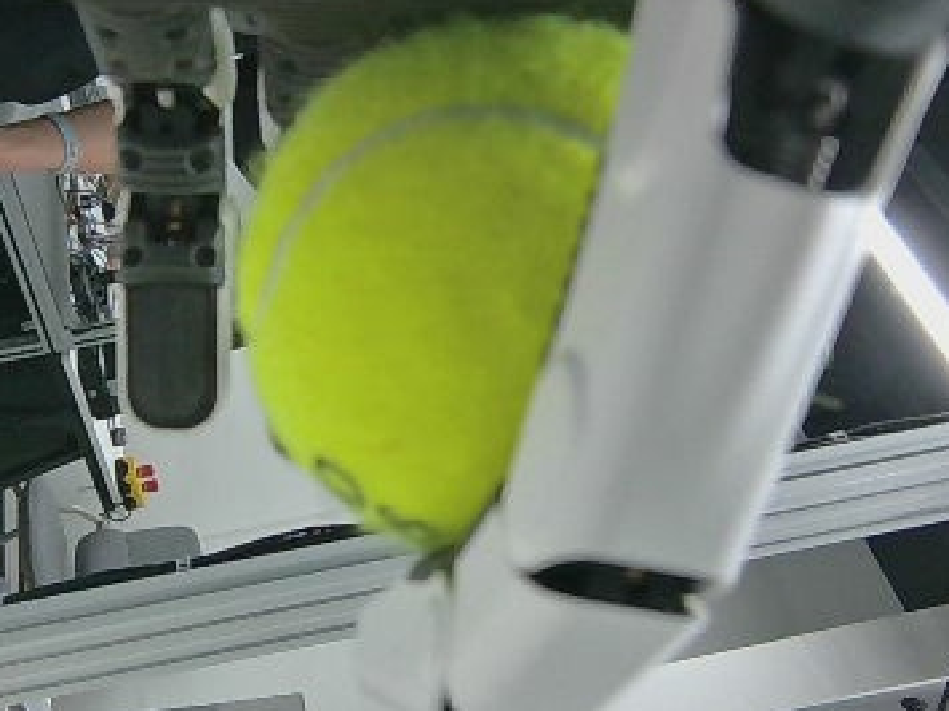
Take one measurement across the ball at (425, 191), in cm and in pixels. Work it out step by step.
Real size ≈ 5.8 cm
Opposite edges: (331, 492), (479, 23)
Size in the image = √((479 - 331)² + (492 - 23)²) = 492 px
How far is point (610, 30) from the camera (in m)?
0.125
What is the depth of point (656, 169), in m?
0.089
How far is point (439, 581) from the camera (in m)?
0.146
